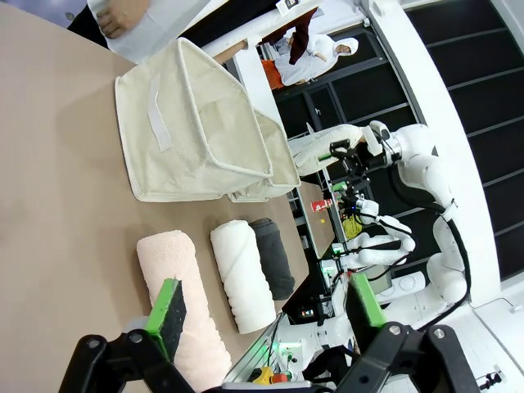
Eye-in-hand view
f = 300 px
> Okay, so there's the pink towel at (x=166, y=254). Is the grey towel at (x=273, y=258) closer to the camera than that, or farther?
farther
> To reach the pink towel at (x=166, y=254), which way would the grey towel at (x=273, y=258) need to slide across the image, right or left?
left
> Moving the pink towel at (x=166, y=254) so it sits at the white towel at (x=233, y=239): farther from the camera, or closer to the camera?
farther
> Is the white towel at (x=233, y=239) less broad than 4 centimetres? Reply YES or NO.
NO
